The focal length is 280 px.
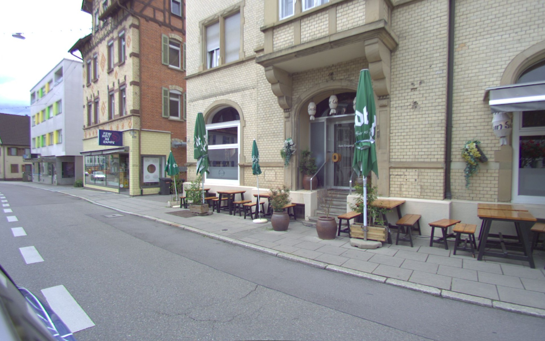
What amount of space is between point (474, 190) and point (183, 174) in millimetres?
10521

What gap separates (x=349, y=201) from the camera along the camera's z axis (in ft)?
24.5

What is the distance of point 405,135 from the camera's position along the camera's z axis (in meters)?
6.75

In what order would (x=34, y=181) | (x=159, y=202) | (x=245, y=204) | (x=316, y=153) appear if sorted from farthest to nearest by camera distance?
1. (x=34, y=181)
2. (x=159, y=202)
3. (x=245, y=204)
4. (x=316, y=153)

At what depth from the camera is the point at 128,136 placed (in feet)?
56.0

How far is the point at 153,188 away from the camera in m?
17.6

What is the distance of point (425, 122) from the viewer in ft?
21.4

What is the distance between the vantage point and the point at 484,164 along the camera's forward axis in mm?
6097

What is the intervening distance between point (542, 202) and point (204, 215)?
8572mm

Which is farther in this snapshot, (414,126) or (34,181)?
(34,181)

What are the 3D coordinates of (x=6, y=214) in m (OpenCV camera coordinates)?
(-10.31, 1.73, 11.17)

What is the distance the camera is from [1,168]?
45.8m

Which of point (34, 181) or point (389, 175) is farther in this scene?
point (34, 181)

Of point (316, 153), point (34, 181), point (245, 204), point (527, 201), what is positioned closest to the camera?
point (527, 201)

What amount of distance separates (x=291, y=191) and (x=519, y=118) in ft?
14.9

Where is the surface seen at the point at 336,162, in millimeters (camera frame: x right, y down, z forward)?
(2192, -207, 9141)

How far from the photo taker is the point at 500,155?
6.00 m

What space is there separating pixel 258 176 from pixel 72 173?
3125 centimetres

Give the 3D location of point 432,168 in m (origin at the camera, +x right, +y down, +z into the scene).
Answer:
(3.75, -0.02, 6.45)

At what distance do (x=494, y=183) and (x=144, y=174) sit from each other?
16.9 meters

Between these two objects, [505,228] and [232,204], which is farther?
[232,204]

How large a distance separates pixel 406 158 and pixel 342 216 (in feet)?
7.30

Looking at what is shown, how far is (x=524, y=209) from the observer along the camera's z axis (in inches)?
230
